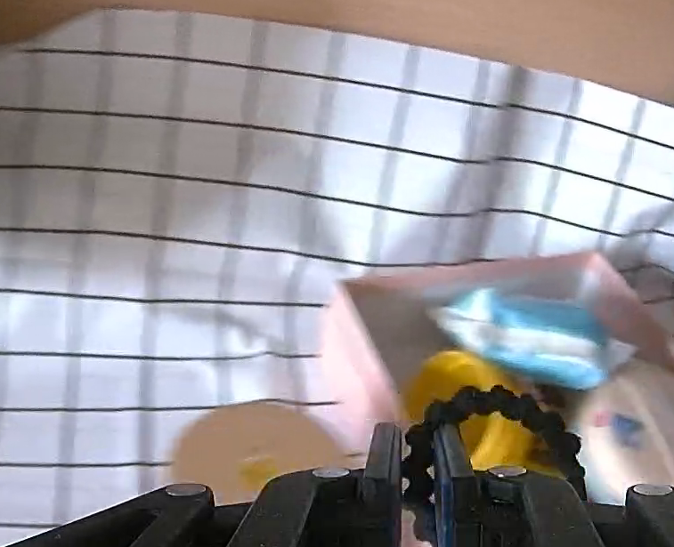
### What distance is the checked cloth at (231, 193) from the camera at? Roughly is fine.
About 0.41 meters

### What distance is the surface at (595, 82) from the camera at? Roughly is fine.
About 0.44 meters

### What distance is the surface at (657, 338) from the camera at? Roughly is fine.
About 0.39 meters

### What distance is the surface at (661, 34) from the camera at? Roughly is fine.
About 0.42 meters

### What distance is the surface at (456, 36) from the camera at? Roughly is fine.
About 0.41 meters

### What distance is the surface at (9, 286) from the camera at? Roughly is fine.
About 0.38 meters

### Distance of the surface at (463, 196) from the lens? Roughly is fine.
About 0.45 meters

